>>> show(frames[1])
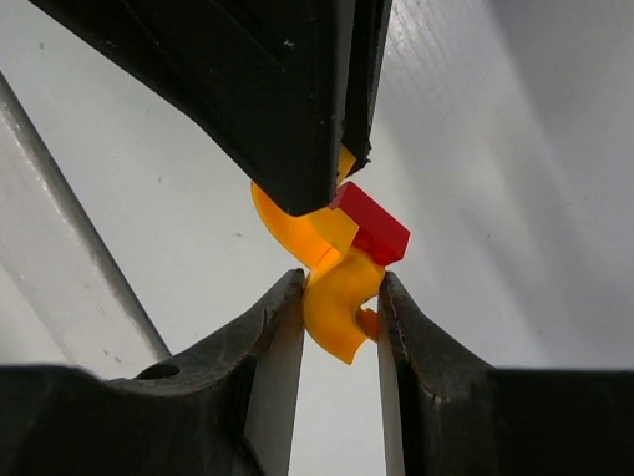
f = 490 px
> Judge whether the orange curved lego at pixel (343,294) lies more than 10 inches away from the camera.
No
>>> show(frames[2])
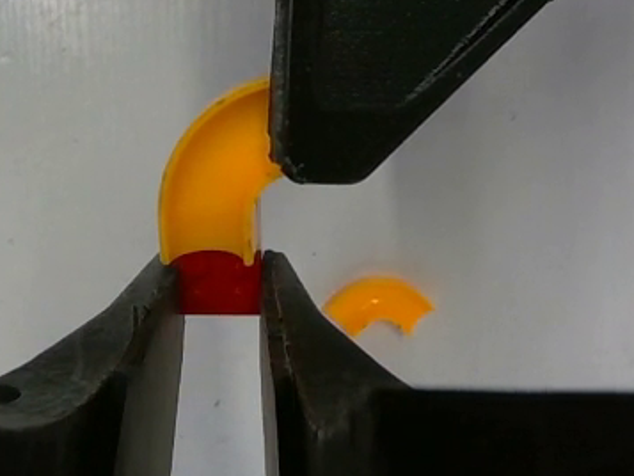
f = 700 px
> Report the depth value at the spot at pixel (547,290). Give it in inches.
11.8 inches
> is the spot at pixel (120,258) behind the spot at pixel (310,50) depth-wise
Yes
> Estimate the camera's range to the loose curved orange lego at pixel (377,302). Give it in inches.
11.4 inches
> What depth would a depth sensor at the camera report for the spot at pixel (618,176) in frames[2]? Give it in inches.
11.5 inches
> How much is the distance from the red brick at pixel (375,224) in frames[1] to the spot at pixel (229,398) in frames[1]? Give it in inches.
2.7 inches
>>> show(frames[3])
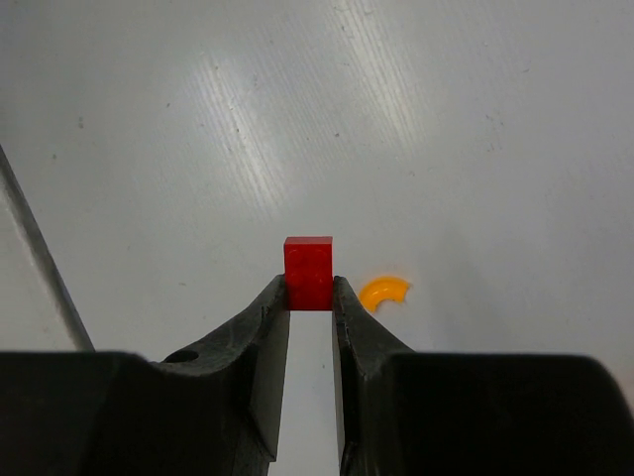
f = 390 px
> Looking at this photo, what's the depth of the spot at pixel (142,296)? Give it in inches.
13.3 inches
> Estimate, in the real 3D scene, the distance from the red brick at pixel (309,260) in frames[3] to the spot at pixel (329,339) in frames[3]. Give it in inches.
1.8 inches
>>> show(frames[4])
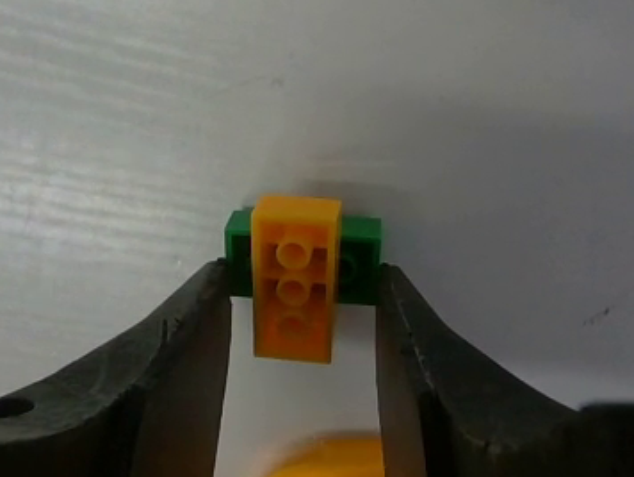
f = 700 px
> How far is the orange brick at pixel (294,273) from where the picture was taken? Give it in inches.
5.4 inches
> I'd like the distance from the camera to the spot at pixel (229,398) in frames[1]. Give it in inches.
2.7 inches
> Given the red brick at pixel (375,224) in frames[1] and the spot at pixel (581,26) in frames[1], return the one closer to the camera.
The red brick at pixel (375,224) in frames[1]
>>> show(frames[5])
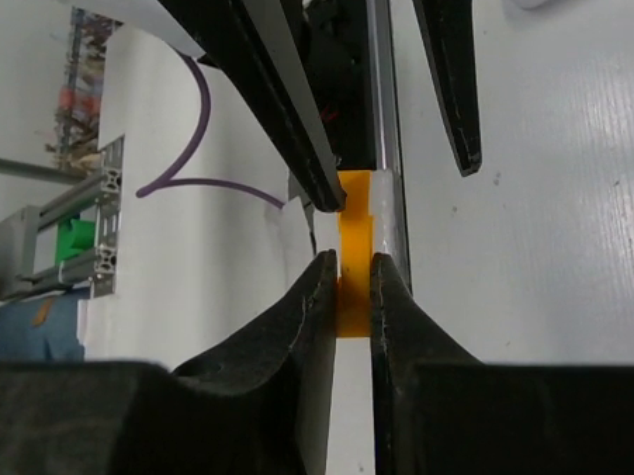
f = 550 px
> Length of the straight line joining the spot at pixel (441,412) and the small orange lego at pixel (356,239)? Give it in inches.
4.1 inches
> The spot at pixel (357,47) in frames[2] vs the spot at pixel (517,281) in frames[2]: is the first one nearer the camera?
Yes
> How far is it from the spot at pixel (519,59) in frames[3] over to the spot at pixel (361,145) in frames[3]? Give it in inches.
4.9 inches
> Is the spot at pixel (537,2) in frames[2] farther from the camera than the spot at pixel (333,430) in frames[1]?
No
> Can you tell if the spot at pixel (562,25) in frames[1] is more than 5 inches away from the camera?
Yes
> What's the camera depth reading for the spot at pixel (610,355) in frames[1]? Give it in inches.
7.9 inches
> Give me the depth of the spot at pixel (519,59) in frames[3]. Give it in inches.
10.6 inches
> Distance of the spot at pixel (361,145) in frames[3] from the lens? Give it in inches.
11.6 inches
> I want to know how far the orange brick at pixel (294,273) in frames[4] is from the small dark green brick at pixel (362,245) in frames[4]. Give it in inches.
0.6 inches
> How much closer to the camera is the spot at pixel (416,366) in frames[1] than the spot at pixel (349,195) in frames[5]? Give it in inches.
2.6 inches
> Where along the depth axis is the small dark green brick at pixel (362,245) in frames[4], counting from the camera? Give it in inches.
5.6 inches
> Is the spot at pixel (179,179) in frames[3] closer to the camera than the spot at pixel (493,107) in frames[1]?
No
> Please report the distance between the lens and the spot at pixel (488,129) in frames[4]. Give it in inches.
5.5 inches
